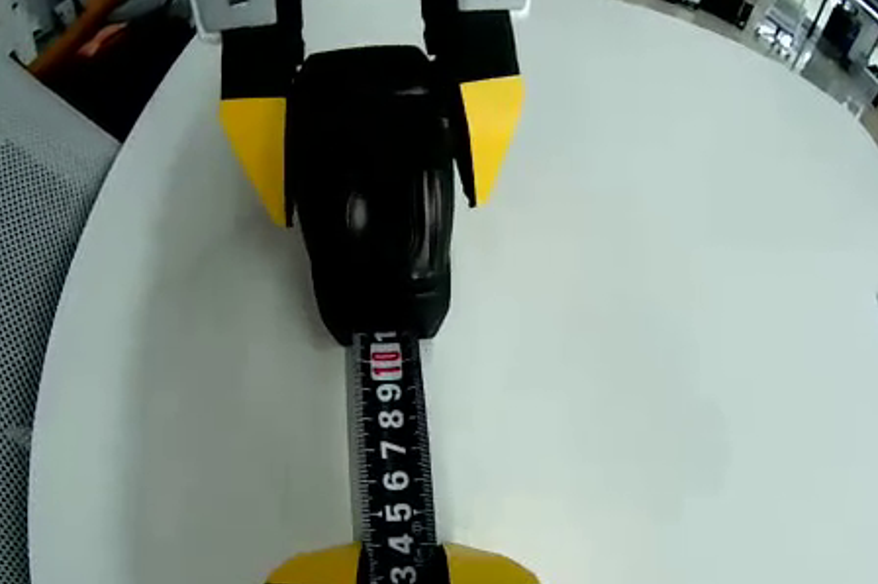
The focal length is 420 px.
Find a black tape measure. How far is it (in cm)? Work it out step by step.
Position in the image: (392, 439)
Edge pixels: (360, 509), (433, 504)
Size in pixels = √((433 - 360)² + (509 - 504)²) = 73 px
Physical size ≈ 2.2 cm
Distance = focal length · physical size / size in pixels = 420 · 2.2 / 73 = 12.7 cm
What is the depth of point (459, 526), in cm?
13.0
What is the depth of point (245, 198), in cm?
18.5
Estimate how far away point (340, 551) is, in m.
0.096
